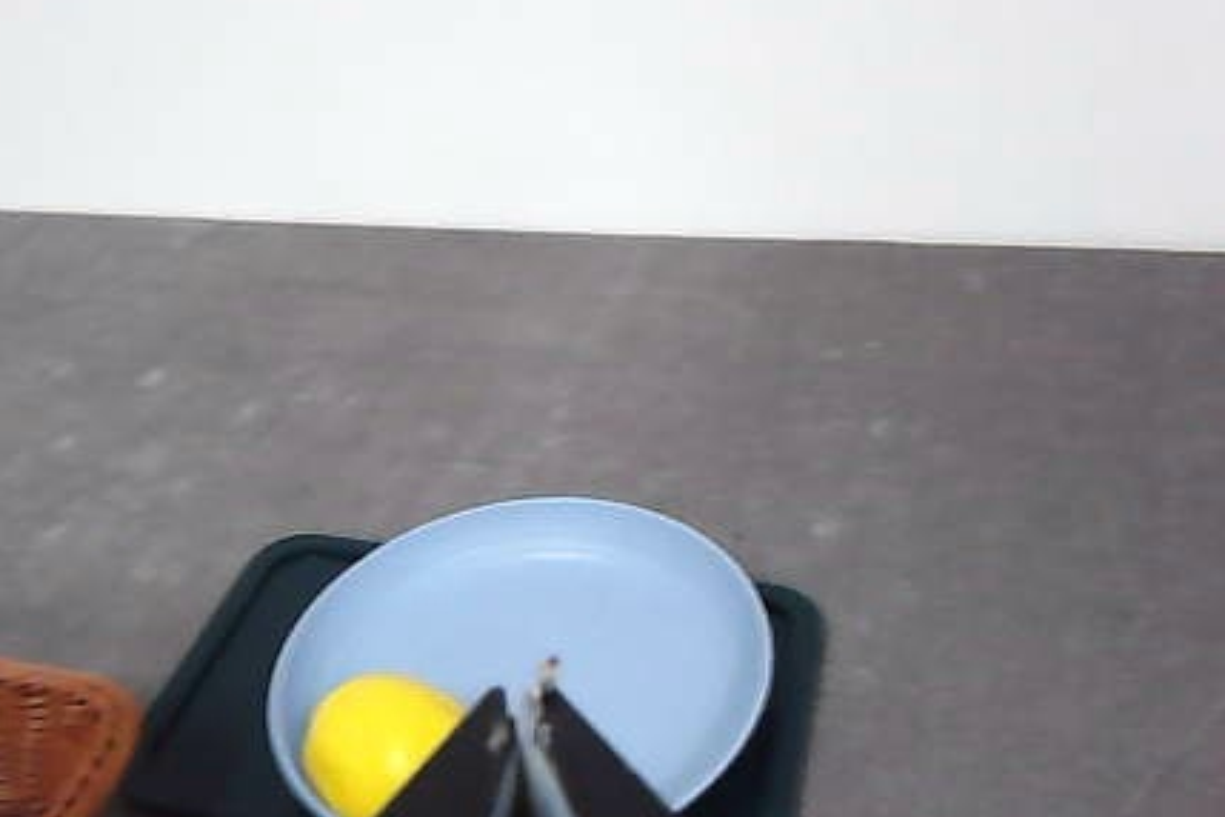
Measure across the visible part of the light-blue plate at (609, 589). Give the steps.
Physical span ≈ 19.7 cm
Edge pixels: (272, 681), (769, 638)
Span in pixels = √((769 − 272)² + (681 − 638)²) = 499 px
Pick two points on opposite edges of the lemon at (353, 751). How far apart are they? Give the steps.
Physical span ≈ 5.2 cm
Edge pixels: (318, 790), (419, 682)
Span in pixels = √((419 − 318)² + (790 − 682)²) = 148 px
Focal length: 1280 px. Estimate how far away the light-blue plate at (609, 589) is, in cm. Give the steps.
Depth = focal length × physical span / span in pixels = 1280 × 19.7 / 499 = 50.5 cm
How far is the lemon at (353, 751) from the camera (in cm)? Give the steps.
Depth = focal length × physical span / span in pixels = 1280 × 5.2 / 148 = 45.0 cm
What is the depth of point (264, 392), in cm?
73.8
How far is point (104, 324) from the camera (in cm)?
82.1
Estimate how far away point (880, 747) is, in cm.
49.3
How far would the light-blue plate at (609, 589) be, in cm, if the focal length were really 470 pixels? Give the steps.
Depth = focal length × physical span / span in pixels = 470 × 19.7 / 499 = 18.6 cm
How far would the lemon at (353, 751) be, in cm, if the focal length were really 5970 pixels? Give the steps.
Depth = focal length × physical span / span in pixels = 5970 × 5.2 / 148 = 209.8 cm
